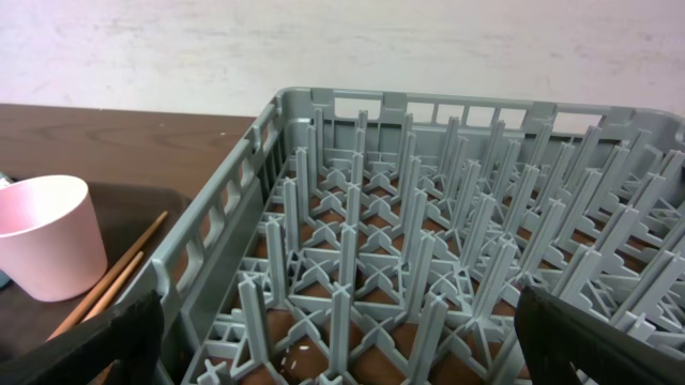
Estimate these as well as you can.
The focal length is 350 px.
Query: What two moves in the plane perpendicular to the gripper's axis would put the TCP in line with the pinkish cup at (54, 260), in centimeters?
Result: left 21.4 centimeters, down 8.3 centimeters
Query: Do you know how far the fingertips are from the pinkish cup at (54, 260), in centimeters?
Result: 26.8 centimeters
